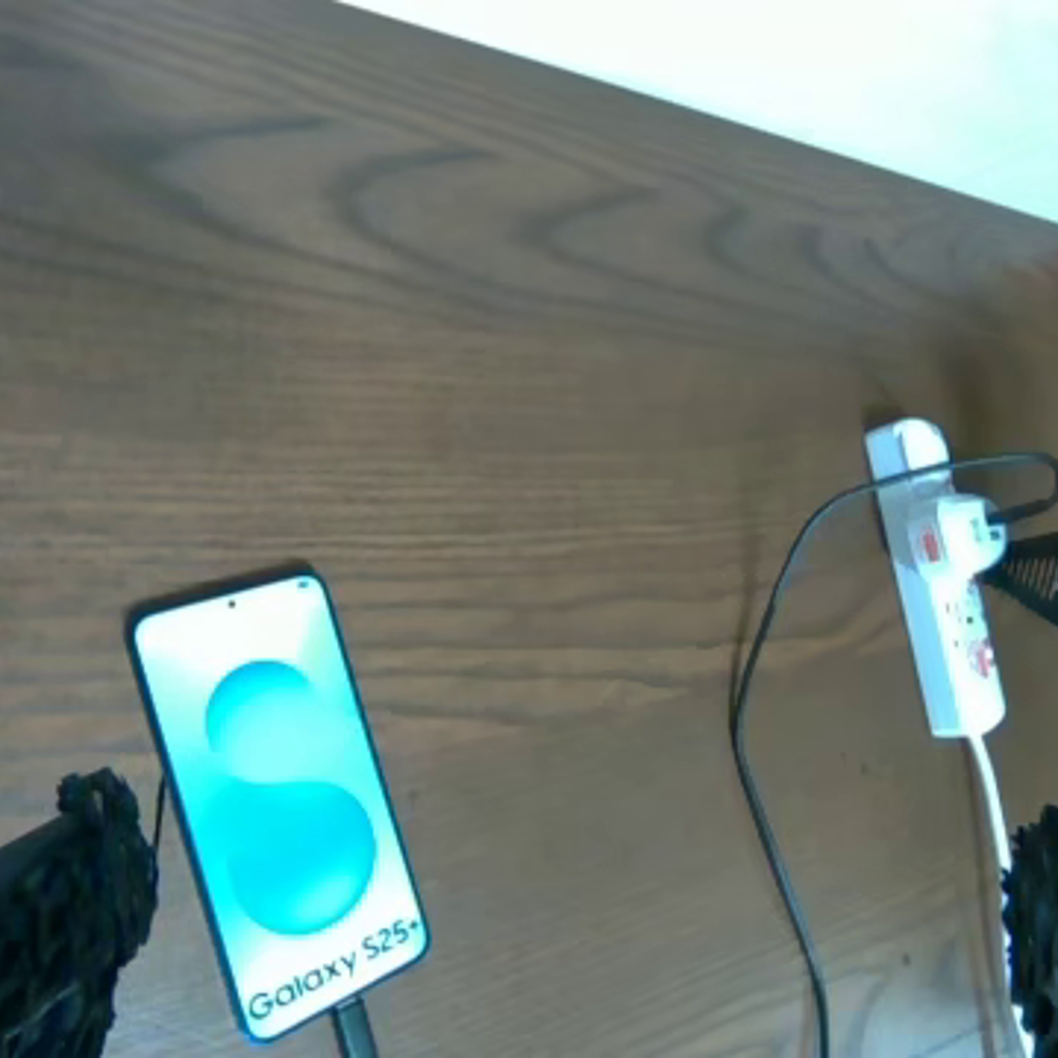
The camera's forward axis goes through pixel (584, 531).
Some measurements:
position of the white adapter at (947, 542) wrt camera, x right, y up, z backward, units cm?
(21.7, -0.7, -57.4)

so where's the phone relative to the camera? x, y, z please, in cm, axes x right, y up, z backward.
(-12.9, -4.2, -35.2)

